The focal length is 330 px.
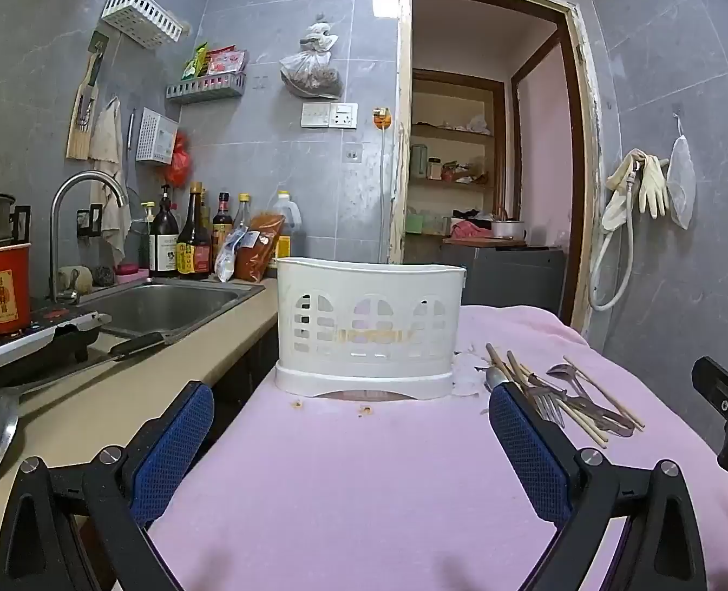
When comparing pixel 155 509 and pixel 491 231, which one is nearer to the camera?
pixel 155 509

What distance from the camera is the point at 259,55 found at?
2.840 ft

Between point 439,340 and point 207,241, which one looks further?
point 207,241

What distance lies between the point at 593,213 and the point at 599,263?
0.21 m

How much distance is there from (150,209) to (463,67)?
2.25 meters

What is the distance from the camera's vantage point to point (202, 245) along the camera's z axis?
2.637ft

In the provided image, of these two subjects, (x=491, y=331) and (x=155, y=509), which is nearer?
(x=155, y=509)

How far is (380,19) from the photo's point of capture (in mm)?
835

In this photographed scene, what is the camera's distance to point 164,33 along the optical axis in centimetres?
55.7

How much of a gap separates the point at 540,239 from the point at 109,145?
6.477 feet

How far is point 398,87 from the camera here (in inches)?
35.16

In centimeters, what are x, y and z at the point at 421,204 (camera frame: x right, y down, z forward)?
(41.1, -63.7, 226.0)

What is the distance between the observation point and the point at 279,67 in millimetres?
877

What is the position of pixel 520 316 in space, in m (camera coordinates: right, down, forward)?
(0.317, 0.042, 0.619)

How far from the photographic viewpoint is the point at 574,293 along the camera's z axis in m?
1.06

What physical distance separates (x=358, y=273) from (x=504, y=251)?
1.23m

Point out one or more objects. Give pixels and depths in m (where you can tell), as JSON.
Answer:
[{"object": "white slotted utensil holder", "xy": [369, 328], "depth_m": 0.303}, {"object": "tap", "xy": [54, 230]}, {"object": "red cup", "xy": [3, 287]}, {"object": "sink", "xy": [163, 303], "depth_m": 0.743}, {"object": "pink cloth-covered table", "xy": [346, 492], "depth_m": 0.188}]

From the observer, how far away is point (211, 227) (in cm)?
94.3
